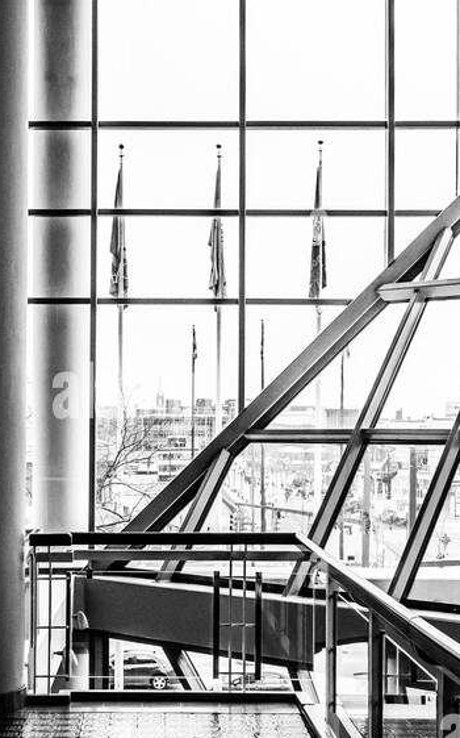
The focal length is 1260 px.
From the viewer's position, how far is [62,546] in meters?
8.26

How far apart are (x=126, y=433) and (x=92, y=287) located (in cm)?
176

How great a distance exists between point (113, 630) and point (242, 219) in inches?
197

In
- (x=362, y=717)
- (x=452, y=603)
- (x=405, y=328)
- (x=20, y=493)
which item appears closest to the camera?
(x=362, y=717)

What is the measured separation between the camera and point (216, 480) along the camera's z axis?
13929 mm

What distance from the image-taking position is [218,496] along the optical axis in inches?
547

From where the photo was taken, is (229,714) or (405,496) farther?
(405,496)

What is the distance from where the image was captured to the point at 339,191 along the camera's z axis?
15097 mm

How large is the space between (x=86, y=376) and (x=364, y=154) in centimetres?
417

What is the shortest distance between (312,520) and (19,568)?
5875mm

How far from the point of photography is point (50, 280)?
14.9 m

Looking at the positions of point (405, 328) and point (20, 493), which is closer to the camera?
point (20, 493)

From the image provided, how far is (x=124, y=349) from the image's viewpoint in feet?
48.8

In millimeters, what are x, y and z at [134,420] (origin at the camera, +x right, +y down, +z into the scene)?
(-1128, 611, 14859)

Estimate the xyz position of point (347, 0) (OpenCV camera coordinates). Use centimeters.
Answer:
(136, -431, 1538)

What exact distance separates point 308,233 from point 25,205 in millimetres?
7632

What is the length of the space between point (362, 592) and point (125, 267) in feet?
32.7

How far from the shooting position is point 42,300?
14.9 m

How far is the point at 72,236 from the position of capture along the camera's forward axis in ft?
48.9

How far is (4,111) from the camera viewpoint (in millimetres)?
7507

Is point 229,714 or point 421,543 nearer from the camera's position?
point 229,714

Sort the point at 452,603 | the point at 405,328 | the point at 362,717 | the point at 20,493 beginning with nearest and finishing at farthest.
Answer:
the point at 362,717
the point at 20,493
the point at 452,603
the point at 405,328

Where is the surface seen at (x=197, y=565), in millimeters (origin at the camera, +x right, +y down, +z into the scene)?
(-359, 2186, 13961)
